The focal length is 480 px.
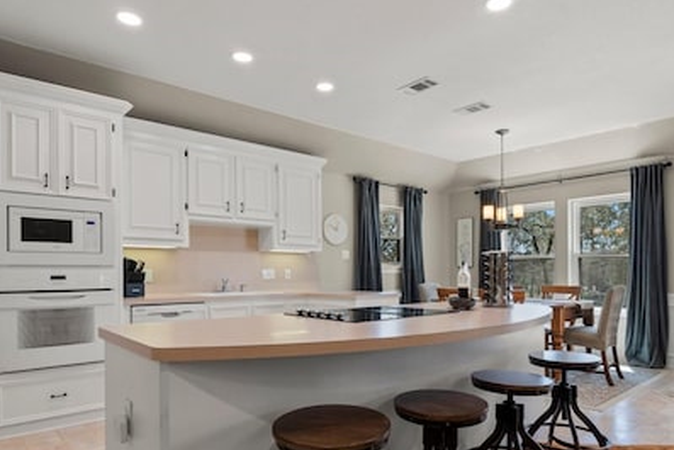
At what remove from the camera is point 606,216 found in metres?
5.81

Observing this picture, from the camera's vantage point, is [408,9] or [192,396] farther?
[408,9]

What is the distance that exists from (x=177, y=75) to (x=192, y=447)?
325cm

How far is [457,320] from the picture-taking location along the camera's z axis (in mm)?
2177

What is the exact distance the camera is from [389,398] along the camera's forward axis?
6.39 ft

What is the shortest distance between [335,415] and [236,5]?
2453mm

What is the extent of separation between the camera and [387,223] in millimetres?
6698

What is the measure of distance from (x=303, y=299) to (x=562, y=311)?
2.49m

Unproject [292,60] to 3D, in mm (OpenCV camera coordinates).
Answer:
(-319, -1195, 3689)

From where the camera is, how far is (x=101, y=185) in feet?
11.7

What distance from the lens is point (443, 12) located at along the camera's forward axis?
2.97m

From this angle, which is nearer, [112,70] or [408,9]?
[408,9]

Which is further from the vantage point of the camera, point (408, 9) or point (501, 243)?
point (501, 243)

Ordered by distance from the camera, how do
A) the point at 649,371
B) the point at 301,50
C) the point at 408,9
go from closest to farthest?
the point at 408,9, the point at 301,50, the point at 649,371

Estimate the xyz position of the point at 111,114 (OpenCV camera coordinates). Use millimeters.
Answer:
(-1649, -788, 3662)

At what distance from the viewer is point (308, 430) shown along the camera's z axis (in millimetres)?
1402

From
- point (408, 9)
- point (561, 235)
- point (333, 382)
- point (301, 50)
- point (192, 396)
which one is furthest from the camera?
point (561, 235)

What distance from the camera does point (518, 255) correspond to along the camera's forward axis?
6.60m

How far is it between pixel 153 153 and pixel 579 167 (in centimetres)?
484

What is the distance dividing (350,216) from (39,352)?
3755 millimetres

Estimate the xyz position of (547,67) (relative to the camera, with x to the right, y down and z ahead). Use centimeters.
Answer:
(159, -117, 370)

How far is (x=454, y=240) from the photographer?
7297 mm

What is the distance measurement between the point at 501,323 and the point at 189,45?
278 centimetres
